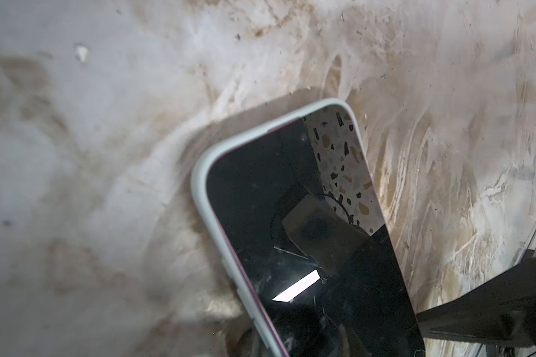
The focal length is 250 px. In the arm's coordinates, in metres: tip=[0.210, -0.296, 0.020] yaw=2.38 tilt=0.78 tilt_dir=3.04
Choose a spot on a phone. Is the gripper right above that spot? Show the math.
Phone: at (285, 193)
Where the gripper would land: (291, 343)
Gap right in the picture ≈ -0.001 m
Gap up in the picture ≈ 0.054 m
Picture right, in the arm's axes = (cos(yaw), sin(yaw)) = (cos(2.38), sin(2.38)) = (-0.724, 0.690)
Picture up, in the arm's axes = (-sin(yaw), cos(yaw)) = (-0.690, -0.724)
Move = gap right × picture right + gap up × picture up = -0.001 × (-0.724, 0.690) + 0.054 × (-0.690, -0.724) = (-0.037, -0.040) m
Goal = tip + move = (0.210, -0.296) + (-0.037, -0.040) = (0.173, -0.336) m
Length of the move = √((-0.037)² + (-0.040)²) = 0.054 m
Lined up (within 0.02 m)? 0.054 ≥ 0.02, so no
